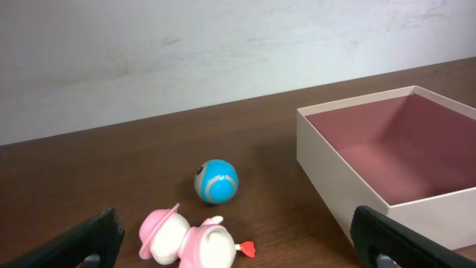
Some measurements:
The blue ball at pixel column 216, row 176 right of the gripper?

no

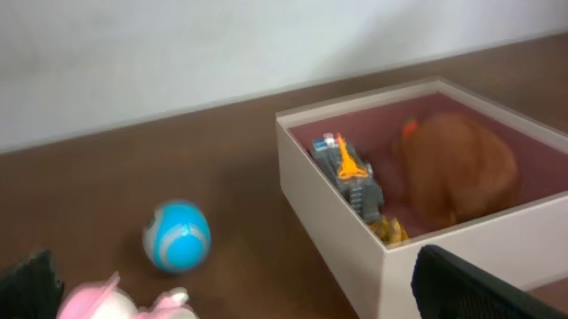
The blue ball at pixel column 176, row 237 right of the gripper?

no

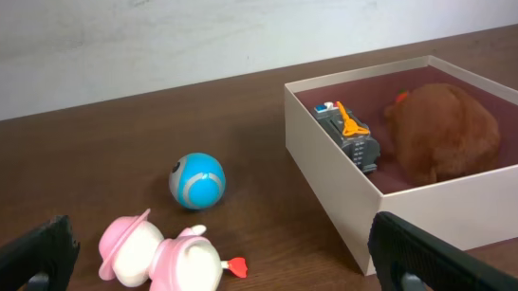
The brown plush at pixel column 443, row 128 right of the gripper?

yes

